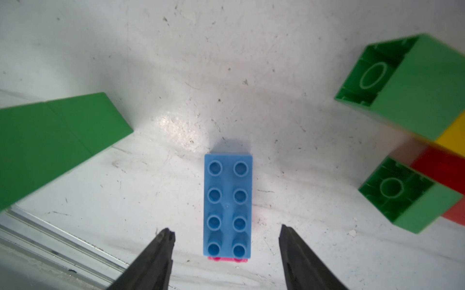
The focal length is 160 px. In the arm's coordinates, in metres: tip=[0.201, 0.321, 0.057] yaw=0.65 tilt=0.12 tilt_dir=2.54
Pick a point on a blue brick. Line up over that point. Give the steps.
Blue brick: pixel (228, 168)
Going straight down, the gripper lands at: (228, 222)
Offset right in the image ≈ -0.001 m
Offset up in the image ≈ 0.031 m
Image right, in the arm's axes = (cos(yaw), sin(yaw)) = (cos(0.65), sin(0.65)) = (0.796, 0.605)
Image up, in the arm's axes = (-sin(yaw), cos(yaw)) = (-0.605, 0.796)
Move = offset right · image right + offset up · image up = -0.001 · (0.796, 0.605) + 0.031 · (-0.605, 0.796) = (-0.020, 0.024) m
Goal = tip + move = (0.201, 0.321) + (-0.020, 0.024) = (0.181, 0.345) m
Length of the move = √((-0.020)² + 0.024²) = 0.031 m
Lined up to begin with (within 0.02 m)? 0.031 ≥ 0.02, so no
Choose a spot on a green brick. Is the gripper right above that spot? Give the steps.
Green brick: pixel (404, 83)
Going straight down, the gripper lands at: (228, 222)
Offset right in the image ≈ 0.078 m
Offset up in the image ≈ 0.080 m
Image right, in the arm's axes = (cos(yaw), sin(yaw)) = (cos(0.65), sin(0.65)) = (0.796, 0.605)
Image up, in the arm's axes = (-sin(yaw), cos(yaw)) = (-0.605, 0.796)
Move = offset right · image right + offset up · image up = 0.078 · (0.796, 0.605) + 0.080 · (-0.605, 0.796) = (0.014, 0.111) m
Goal = tip + move = (0.201, 0.321) + (0.014, 0.111) = (0.215, 0.432) m
Length of the move = √(0.014² + 0.111²) = 0.112 m
Lined up (within 0.02 m)? 0.112 ≥ 0.02, so no
